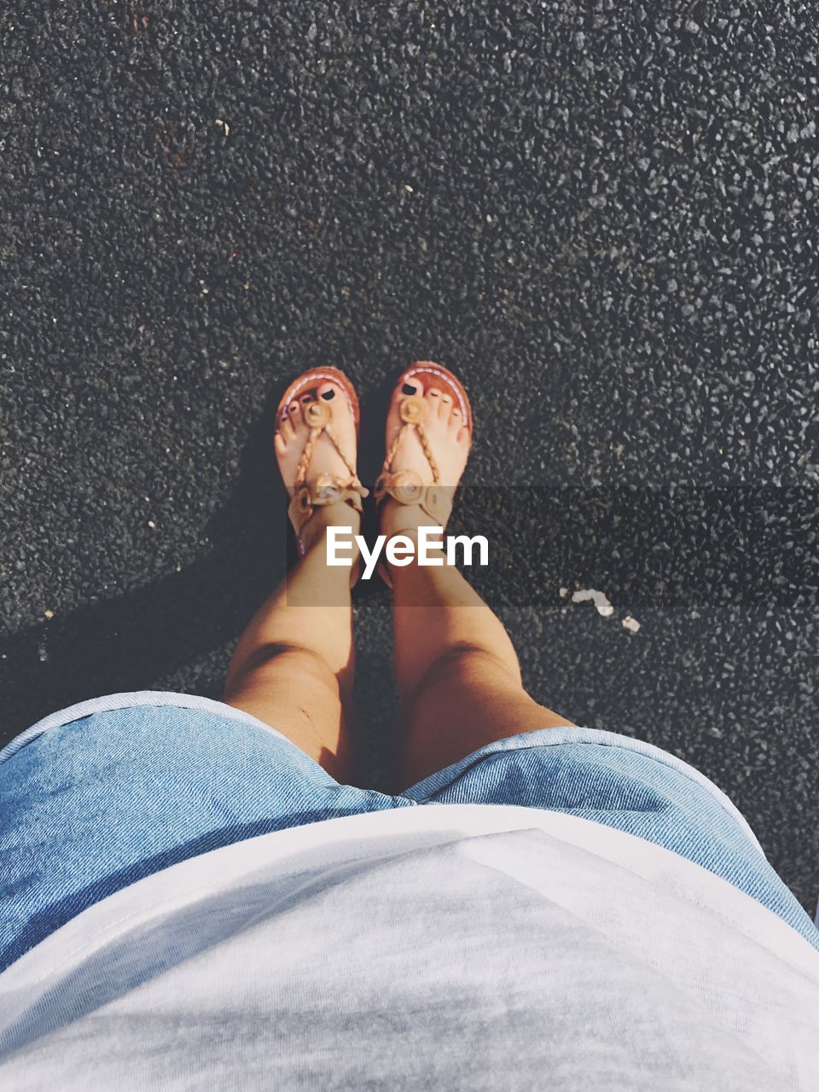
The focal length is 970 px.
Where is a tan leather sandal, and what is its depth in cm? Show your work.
Location: (415, 421)
Opposite edges: (391, 585), (432, 363)
Apparent span = sqrt((432 - 391)**2 + (585 - 363)**2) = 226 px
Real span ~ 23.0 cm
Depth = focal length * real span / apparent span = 970 * 23.0 / 226 = 98.7 cm
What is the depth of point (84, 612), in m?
1.001
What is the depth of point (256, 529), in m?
0.998
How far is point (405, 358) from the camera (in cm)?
97.2
